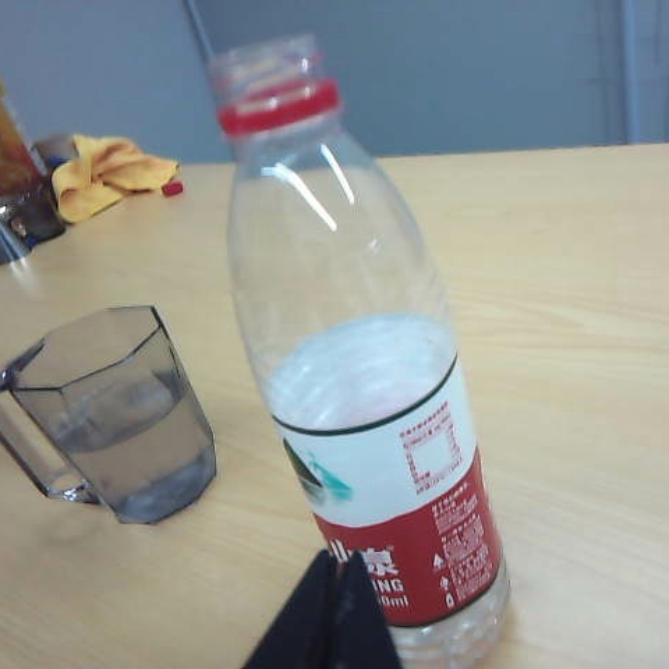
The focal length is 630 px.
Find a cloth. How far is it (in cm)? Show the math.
Position in the image: (109, 170)
Edge pixels: (98, 138), (122, 199)
Size in the image = sqrt((122 - 98)**2 + (199 - 138)**2) = 66 px
Actual size ~ 10.1 cm
Distance = focal length * actual size / size in the image = 630 * 10.1 / 66 = 96.4 cm
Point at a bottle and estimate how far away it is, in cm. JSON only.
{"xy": [368, 420], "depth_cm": 17.4}
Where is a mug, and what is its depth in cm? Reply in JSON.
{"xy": [109, 420], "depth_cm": 31.2}
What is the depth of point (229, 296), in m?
0.602
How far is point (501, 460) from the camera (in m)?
0.335
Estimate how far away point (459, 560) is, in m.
0.214
